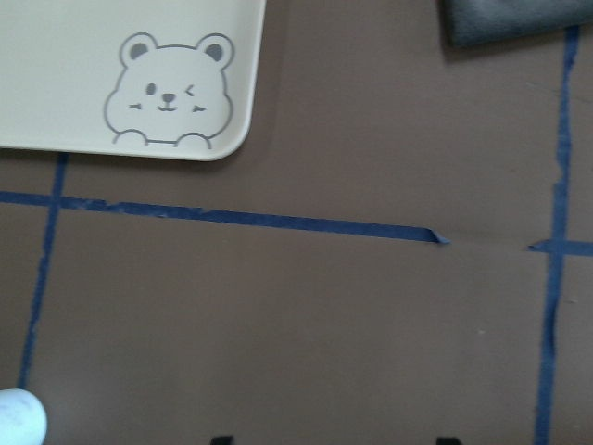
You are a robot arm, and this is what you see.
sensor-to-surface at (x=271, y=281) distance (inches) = 12.9
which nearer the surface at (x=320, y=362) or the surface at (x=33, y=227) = surface at (x=320, y=362)
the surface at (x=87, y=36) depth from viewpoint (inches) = 14.8
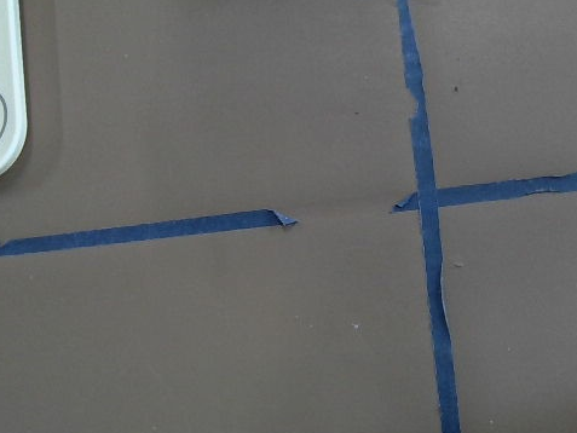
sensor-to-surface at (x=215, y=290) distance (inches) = 12.7
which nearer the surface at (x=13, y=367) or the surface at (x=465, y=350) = surface at (x=465, y=350)
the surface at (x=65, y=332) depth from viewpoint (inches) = 13.5
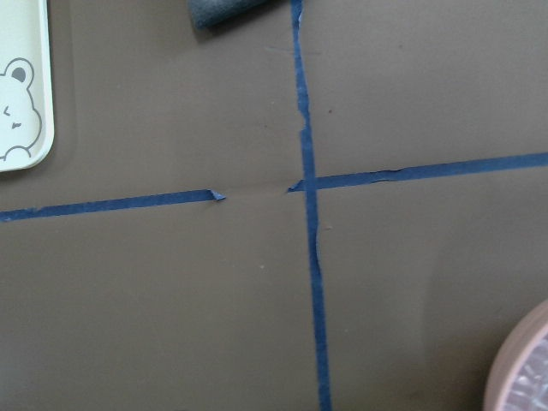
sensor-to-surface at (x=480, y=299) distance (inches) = 11.8
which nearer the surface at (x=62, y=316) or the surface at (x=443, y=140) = surface at (x=443, y=140)
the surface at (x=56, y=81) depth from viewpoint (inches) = 14.8
